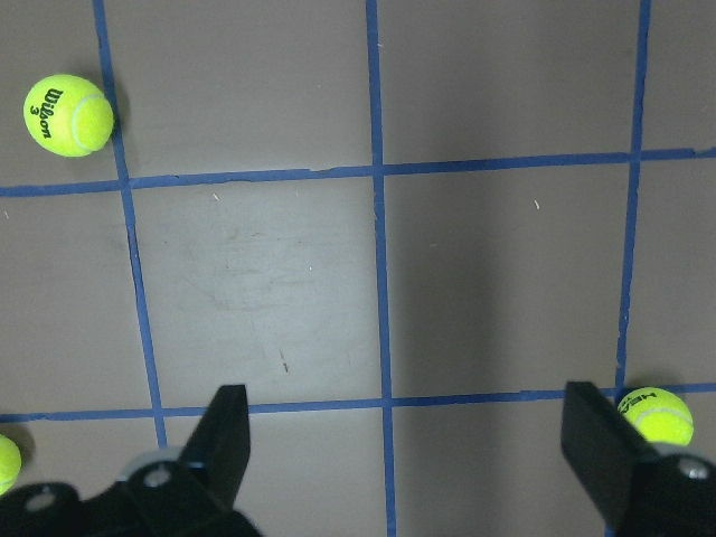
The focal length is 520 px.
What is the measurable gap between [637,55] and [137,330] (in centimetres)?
53.9

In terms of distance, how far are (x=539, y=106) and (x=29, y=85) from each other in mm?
463

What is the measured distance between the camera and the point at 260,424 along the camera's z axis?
1.796 ft

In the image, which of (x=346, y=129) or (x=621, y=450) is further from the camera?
(x=346, y=129)

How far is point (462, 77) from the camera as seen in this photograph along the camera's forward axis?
47.1cm

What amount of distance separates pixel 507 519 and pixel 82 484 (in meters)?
0.46

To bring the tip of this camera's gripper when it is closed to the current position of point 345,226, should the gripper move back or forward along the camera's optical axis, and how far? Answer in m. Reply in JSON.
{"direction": "forward", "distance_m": 0.341}

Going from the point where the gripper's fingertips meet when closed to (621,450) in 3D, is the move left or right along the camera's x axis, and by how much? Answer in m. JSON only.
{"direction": "right", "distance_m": 0.042}

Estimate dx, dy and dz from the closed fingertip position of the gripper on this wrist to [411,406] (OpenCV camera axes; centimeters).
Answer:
(3.4, 10.6, 38.4)

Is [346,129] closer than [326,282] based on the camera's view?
Yes

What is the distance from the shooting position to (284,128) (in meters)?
0.48

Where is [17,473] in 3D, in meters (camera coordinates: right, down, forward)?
(-0.364, 0.215, 0.541)

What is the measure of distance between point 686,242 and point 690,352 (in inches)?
4.56

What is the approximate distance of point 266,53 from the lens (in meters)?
0.47

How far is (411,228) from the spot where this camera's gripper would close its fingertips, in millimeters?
351

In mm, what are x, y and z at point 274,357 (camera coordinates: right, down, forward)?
(-94, 92, 530)

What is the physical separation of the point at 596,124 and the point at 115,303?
49.1 centimetres

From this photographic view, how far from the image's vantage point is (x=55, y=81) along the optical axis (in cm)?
42.9

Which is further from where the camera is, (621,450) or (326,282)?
(326,282)

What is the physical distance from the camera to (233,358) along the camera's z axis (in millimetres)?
531

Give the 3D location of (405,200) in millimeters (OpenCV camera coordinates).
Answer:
(36, -62, 495)

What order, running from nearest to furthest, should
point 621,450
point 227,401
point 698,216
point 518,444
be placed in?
1. point 621,450
2. point 227,401
3. point 698,216
4. point 518,444

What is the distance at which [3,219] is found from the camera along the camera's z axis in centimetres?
49.9

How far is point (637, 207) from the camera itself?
19.54 inches

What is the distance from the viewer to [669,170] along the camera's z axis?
0.49 metres

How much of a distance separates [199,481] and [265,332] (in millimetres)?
422

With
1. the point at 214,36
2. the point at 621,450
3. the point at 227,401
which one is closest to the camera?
the point at 621,450
